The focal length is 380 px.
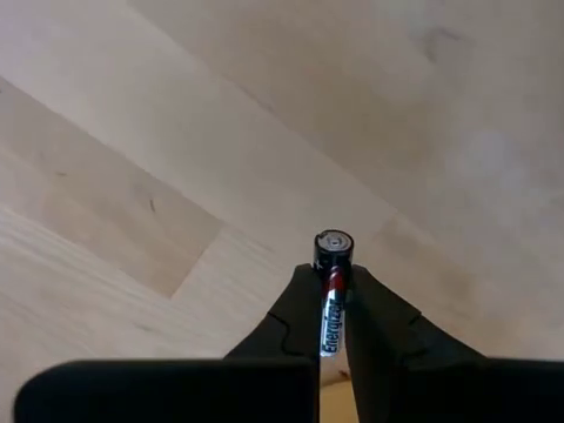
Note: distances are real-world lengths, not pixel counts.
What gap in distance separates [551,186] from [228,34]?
0.428ft

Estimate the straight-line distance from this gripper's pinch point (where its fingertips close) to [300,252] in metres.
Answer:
0.051

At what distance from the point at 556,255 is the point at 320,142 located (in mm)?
111

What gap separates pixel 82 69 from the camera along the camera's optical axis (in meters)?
0.132

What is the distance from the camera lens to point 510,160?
137 mm

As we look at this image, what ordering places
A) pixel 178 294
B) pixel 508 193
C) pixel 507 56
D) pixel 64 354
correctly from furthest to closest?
pixel 64 354 > pixel 178 294 > pixel 508 193 > pixel 507 56

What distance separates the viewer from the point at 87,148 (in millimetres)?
144

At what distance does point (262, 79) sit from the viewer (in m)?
0.130

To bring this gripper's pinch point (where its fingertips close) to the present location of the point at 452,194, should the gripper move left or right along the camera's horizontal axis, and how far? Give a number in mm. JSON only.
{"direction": "right", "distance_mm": 51}

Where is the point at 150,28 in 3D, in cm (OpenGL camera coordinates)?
(-4.3, 5.9, -12.5)

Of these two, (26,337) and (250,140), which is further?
(26,337)

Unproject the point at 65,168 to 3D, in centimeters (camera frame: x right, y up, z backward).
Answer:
(-8.3, 1.6, -14.8)

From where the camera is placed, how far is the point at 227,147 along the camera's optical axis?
14.1 centimetres

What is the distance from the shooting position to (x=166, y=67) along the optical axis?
0.426 feet

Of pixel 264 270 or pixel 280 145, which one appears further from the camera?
pixel 264 270

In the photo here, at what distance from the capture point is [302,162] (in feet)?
0.465

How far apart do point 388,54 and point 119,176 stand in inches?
4.24

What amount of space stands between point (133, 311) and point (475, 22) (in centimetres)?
17.8

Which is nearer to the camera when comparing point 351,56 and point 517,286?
point 351,56

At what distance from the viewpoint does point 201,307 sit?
174 millimetres

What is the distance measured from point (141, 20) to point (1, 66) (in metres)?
0.053

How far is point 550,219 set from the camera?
0.478ft

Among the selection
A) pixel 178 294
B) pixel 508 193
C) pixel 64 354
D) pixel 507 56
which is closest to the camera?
pixel 507 56

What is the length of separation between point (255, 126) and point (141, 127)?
4.1 centimetres

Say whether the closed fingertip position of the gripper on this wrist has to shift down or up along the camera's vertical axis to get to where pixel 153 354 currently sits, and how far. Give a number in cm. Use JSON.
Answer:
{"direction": "down", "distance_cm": 5.1}

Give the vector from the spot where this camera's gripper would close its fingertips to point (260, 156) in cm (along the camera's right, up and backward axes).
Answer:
(-2.3, 3.9, -3.3)

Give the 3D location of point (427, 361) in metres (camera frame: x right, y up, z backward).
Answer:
(0.022, -0.023, -0.056)
